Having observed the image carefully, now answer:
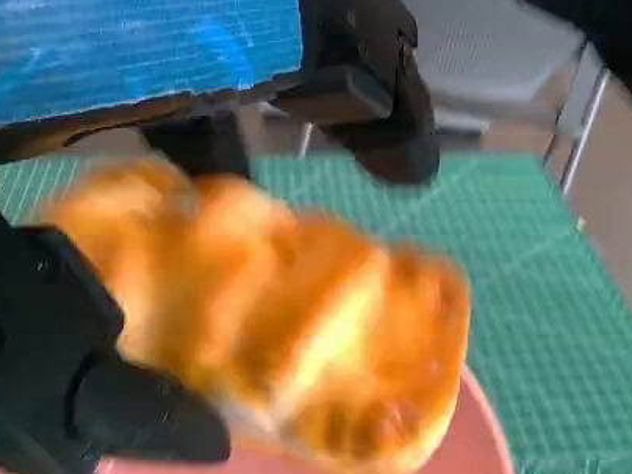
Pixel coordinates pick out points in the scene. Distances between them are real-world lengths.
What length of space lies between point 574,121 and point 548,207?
0.622 metres

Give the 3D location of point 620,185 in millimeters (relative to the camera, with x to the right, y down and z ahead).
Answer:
(766, -131, 1548)

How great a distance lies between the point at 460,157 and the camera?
50.8 centimetres

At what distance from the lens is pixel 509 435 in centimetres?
33.6

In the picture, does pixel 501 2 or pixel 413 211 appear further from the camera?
pixel 501 2

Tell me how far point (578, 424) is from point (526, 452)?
0.037m

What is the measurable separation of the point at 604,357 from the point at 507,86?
2.305ft

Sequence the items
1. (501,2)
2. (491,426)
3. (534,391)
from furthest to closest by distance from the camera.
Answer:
(501,2) > (534,391) > (491,426)

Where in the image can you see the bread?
(291, 333)

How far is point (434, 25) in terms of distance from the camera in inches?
36.93

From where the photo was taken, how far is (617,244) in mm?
1400

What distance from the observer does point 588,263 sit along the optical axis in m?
0.432

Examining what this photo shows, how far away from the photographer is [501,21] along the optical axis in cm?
91.0

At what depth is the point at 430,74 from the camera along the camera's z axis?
3.298 ft

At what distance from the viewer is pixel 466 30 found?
93.1 centimetres

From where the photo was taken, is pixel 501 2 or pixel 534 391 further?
pixel 501 2

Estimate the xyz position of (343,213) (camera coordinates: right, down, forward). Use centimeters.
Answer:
(2.0, -1.8, 44.9)

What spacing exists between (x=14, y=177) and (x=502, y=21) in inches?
29.14
